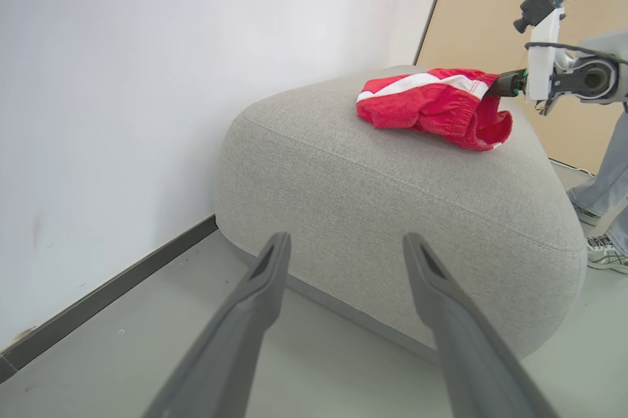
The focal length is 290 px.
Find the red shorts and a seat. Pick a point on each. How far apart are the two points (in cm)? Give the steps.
Red shorts: pixel (433, 107), depth ≈ 37.1 cm
Seat: pixel (388, 192), depth ≈ 35.7 cm
Difference in the image plane ≈ 12.8 cm
Depth difference = 37.1 - 35.7 = 1.4 cm
Straight-line distance = √(difference in the image plane² + depth difference²) = √(12.8² + 1.4²) = 12.9 cm
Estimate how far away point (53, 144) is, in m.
0.307
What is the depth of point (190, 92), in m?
0.446
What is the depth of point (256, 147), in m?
0.397
